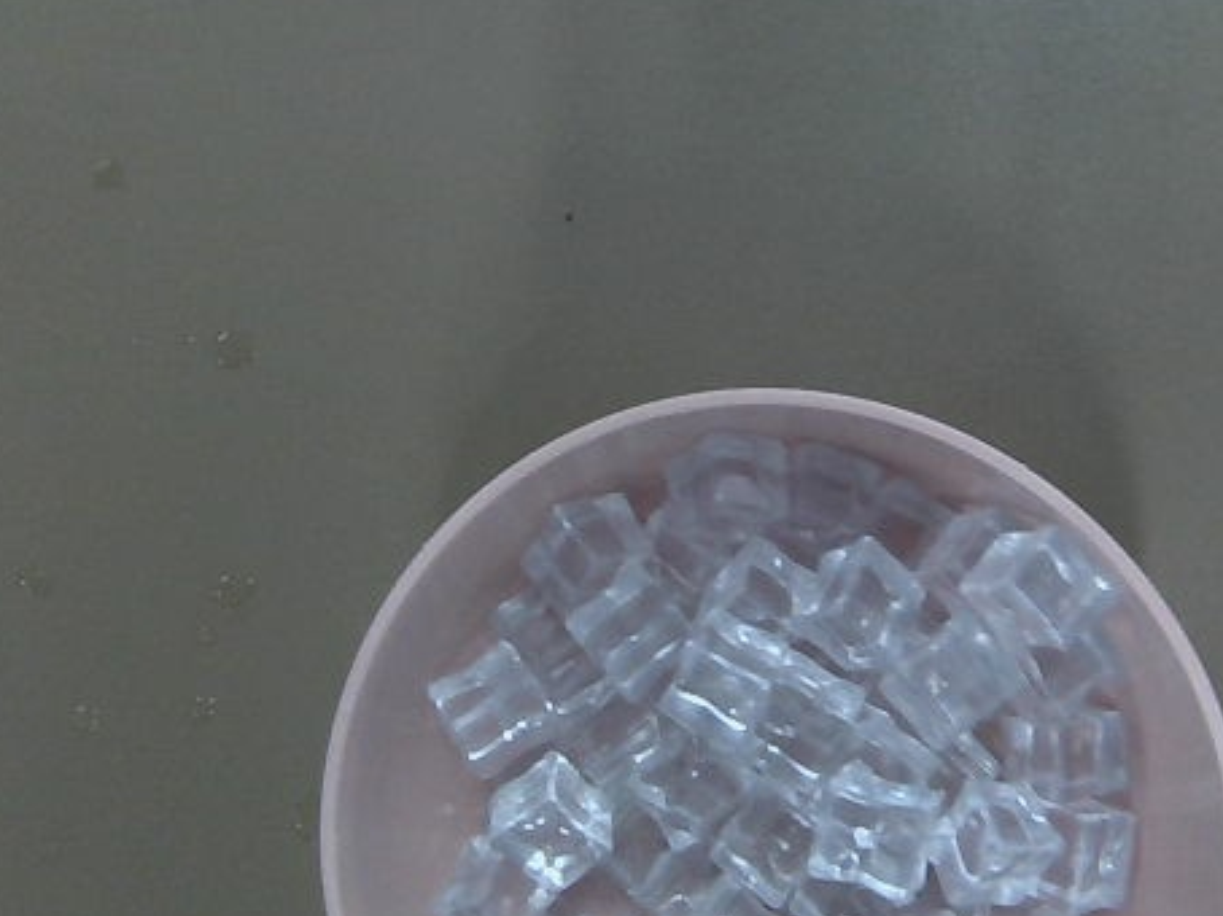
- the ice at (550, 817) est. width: 1.1 in
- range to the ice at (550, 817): 12.2 in
